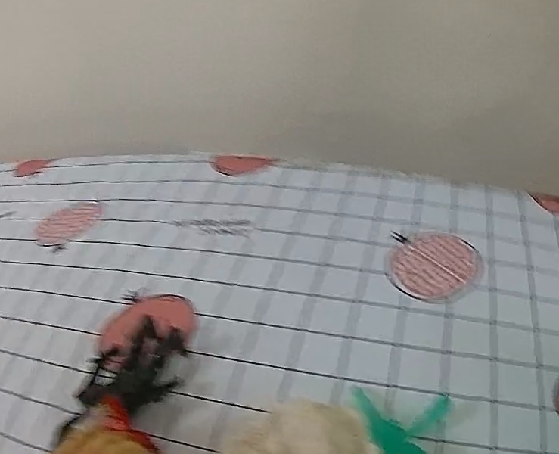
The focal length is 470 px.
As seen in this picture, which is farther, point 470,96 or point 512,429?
point 470,96

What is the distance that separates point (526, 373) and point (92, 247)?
34.3 cm

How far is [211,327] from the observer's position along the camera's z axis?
29.6 centimetres

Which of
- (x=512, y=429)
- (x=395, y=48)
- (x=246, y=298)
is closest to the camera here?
(x=512, y=429)

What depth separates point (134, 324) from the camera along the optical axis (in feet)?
1.01

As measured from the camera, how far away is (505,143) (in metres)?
0.45

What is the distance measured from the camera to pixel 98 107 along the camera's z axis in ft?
1.72

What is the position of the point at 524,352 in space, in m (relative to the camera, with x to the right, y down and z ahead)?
(0.155, 0.075, 0.258)

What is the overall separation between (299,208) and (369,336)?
13.8cm

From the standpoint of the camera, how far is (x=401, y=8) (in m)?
0.41

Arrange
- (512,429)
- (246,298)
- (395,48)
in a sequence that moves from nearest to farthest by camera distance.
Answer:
1. (512,429)
2. (246,298)
3. (395,48)

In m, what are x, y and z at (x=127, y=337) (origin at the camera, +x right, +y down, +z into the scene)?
(-0.105, 0.069, 0.300)

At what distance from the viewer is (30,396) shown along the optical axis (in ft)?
0.88

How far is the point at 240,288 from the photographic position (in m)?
0.32

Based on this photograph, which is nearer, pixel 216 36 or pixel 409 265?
pixel 409 265

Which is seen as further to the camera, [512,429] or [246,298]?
[246,298]

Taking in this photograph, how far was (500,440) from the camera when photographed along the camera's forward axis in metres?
0.22

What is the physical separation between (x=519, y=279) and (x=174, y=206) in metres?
0.29

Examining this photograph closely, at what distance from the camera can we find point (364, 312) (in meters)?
0.29

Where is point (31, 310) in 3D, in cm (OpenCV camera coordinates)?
(-19.8, 5.1, 32.8)

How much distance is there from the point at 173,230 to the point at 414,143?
0.875 feet

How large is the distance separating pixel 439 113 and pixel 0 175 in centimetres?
51.6

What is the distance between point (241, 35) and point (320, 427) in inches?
15.76
